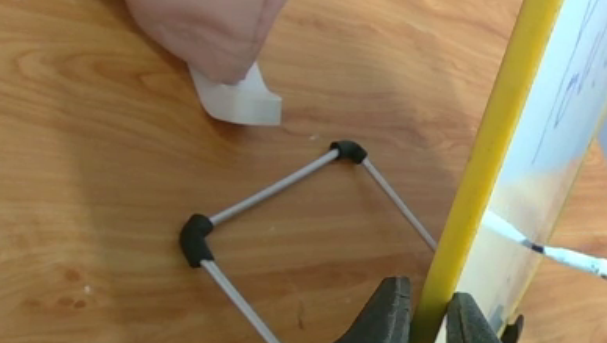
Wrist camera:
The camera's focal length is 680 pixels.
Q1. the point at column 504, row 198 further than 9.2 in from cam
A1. no

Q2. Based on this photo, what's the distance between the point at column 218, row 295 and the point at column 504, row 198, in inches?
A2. Looks like 7.8 in.

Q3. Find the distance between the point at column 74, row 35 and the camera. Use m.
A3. Somewhere near 0.333 m.

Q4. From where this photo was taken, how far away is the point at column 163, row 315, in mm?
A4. Estimated at 289 mm.

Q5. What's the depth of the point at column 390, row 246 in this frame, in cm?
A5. Roughly 41.0 cm.

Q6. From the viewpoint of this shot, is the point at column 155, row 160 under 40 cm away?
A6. yes

